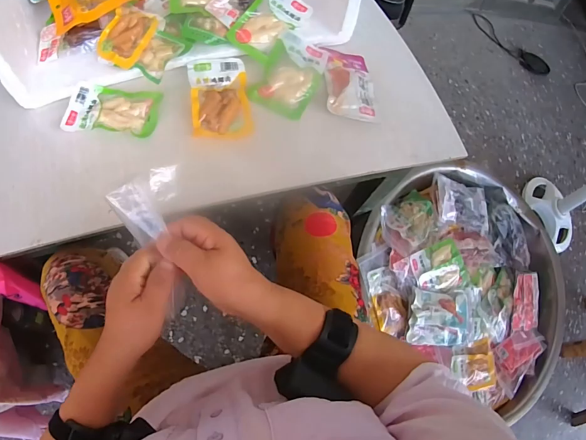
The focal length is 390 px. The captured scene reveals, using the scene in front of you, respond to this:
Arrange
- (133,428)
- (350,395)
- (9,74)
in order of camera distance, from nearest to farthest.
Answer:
(133,428) < (350,395) < (9,74)

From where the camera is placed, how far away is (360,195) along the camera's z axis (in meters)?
0.788

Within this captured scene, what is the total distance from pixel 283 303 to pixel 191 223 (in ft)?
0.344

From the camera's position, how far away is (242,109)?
20.19 inches

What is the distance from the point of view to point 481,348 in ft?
2.695

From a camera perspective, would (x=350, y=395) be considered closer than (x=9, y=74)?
Yes

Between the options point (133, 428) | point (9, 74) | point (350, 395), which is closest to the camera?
point (133, 428)

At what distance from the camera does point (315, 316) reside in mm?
330

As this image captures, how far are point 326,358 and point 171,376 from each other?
9.28 inches

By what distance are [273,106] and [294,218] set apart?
0.156m

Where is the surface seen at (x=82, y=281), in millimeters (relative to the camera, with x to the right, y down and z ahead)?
(-261, 75, 425)

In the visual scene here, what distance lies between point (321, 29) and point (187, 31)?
0.207 m

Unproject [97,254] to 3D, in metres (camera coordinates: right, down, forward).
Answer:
(-0.276, 0.047, 0.494)

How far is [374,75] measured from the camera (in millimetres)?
578

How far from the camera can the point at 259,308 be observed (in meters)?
0.320

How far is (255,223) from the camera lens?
3.102ft

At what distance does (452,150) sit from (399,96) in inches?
4.49

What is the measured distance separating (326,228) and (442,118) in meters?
0.274

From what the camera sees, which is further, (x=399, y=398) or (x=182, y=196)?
(x=182, y=196)

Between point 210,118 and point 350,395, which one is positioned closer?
point 350,395

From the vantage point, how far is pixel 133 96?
49.3cm

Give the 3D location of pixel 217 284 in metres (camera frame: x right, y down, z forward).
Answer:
(-0.063, 0.054, 0.312)

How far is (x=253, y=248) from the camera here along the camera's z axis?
3.089 ft
